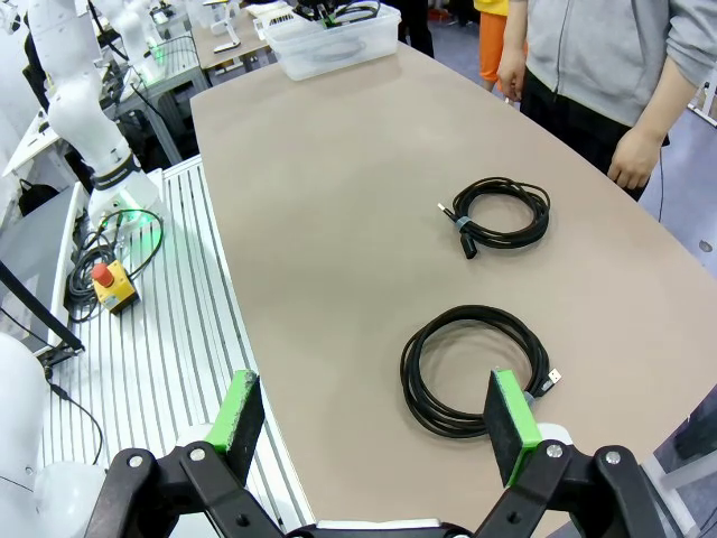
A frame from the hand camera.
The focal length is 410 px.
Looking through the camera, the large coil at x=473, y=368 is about 41.9 centimeters away.
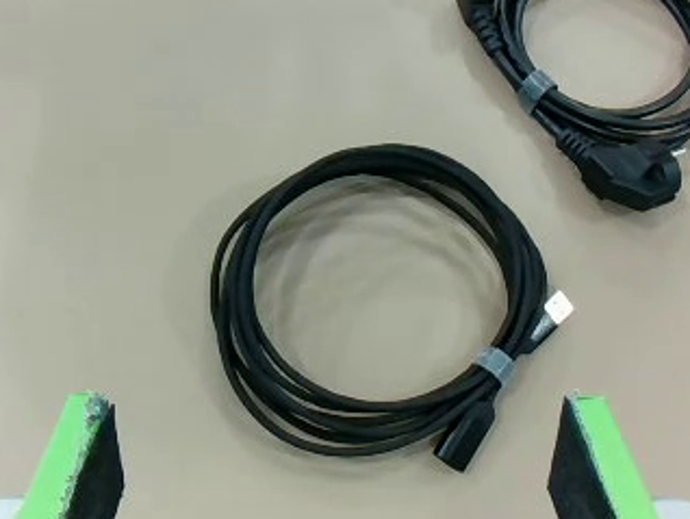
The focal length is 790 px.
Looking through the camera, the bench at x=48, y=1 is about 42.8 centimeters away.
